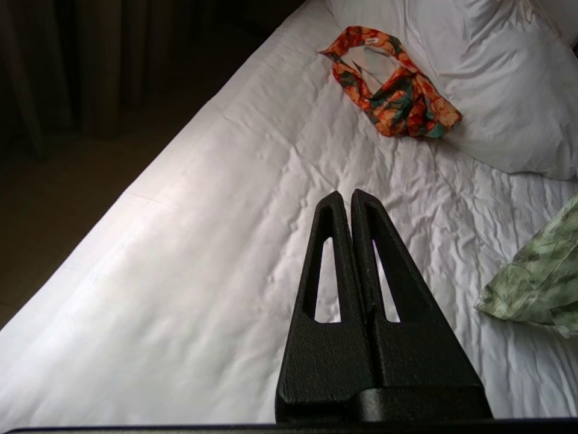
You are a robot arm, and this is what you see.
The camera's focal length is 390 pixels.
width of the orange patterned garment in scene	0.202 meters
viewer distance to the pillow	1.064 meters
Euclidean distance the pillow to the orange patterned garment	0.309 meters
